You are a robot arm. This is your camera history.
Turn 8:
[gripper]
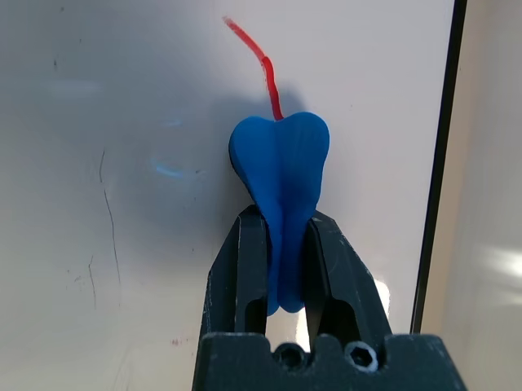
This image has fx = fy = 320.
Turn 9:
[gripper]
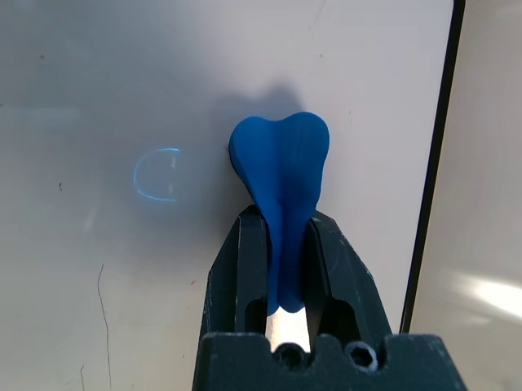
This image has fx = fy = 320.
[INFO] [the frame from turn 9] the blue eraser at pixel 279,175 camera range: 11 centimetres
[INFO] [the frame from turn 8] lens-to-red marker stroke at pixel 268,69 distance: 14 centimetres
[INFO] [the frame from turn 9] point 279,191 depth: 11 centimetres
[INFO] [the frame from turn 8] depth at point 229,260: 9 centimetres
